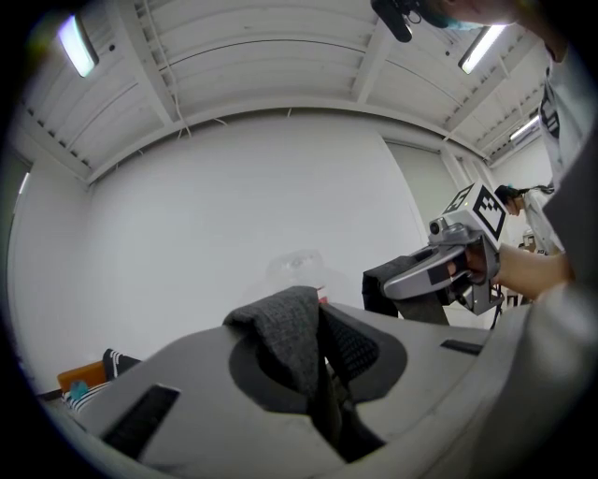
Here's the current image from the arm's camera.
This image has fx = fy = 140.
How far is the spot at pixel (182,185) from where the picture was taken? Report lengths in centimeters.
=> 85.8 cm
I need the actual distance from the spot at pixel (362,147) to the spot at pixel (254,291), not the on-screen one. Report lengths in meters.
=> 1.447 m
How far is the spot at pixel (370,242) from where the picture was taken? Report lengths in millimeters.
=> 894 mm
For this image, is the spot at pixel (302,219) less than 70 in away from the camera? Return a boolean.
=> true
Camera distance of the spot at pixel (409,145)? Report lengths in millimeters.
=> 1473 mm
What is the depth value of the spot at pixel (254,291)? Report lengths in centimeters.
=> 74.5 cm
